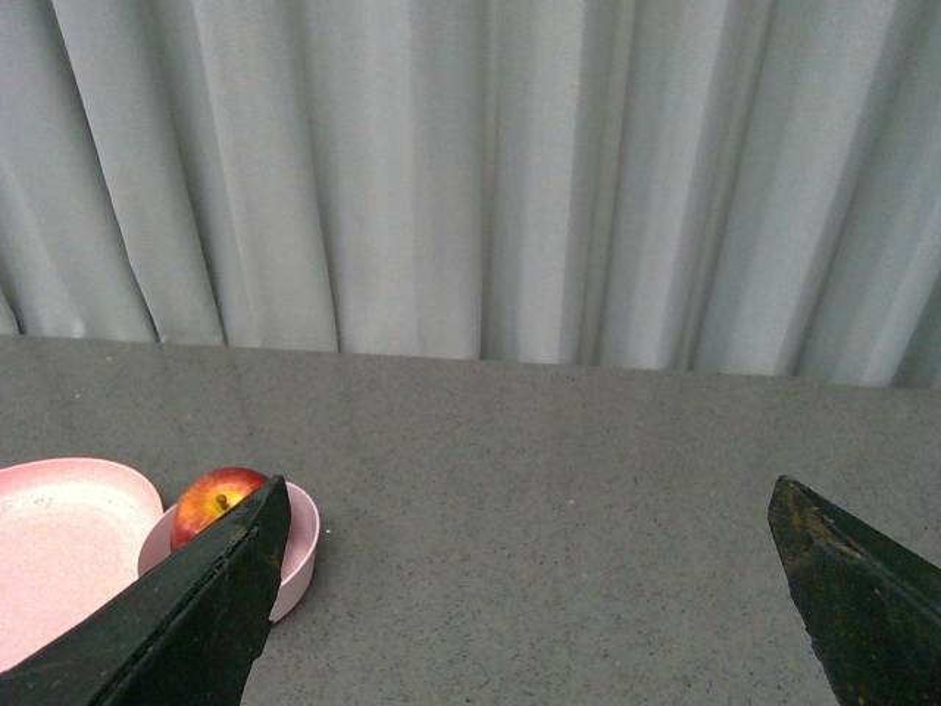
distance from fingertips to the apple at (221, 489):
33 centimeters
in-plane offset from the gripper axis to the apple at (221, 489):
Left by 17 centimeters, then down by 19 centimeters
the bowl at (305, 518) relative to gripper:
Left by 13 centimeters, then down by 24 centimeters, then forward by 23 centimeters
